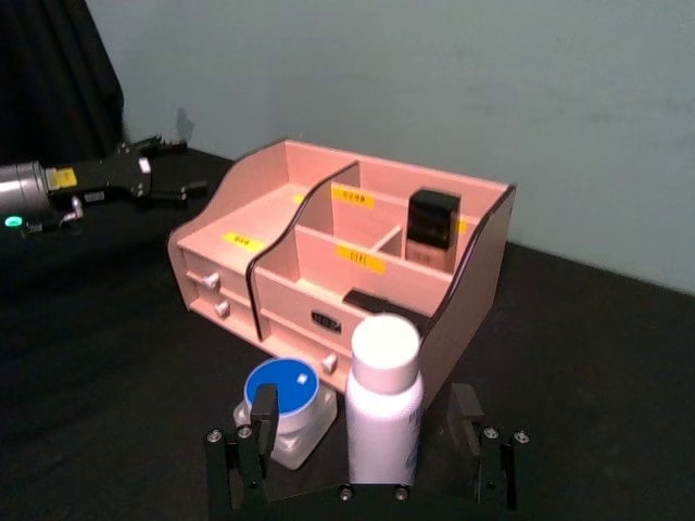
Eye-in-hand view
How do the cleanser at (382,396) and point (602,419) compare, which is closer to the camera? the cleanser at (382,396)
Tell me if point (406,368) is beyond 13 in from the camera. (yes/no) no
Depth to point (93,137), please. 39.3 in
